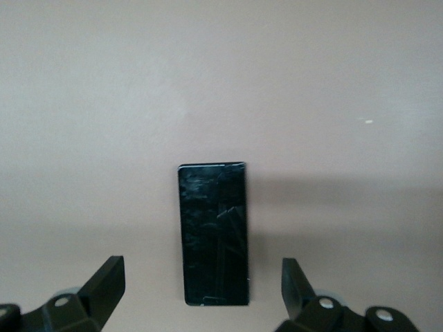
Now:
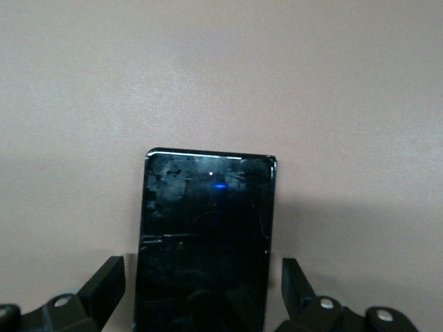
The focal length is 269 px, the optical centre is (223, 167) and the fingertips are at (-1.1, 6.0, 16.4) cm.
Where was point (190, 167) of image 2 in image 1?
[201, 172]
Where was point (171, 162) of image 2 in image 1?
[191, 171]
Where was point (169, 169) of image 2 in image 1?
[191, 174]
